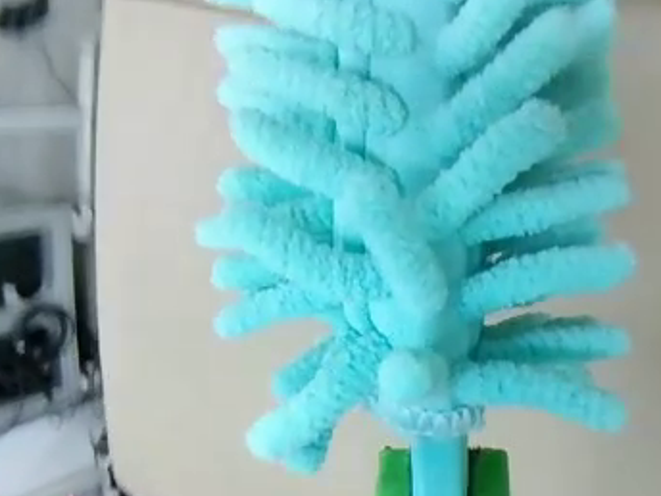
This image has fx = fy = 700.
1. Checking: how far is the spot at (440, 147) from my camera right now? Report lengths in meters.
Roughly 0.100 meters.
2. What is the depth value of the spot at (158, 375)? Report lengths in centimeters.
Around 52.9 centimeters.
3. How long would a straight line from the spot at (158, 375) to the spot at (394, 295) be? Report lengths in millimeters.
Looks like 462 millimeters.
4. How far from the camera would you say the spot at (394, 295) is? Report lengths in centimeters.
10.0 centimeters or so.
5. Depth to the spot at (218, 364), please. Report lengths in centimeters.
That's 48.6 centimeters.
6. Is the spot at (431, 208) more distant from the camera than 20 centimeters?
no
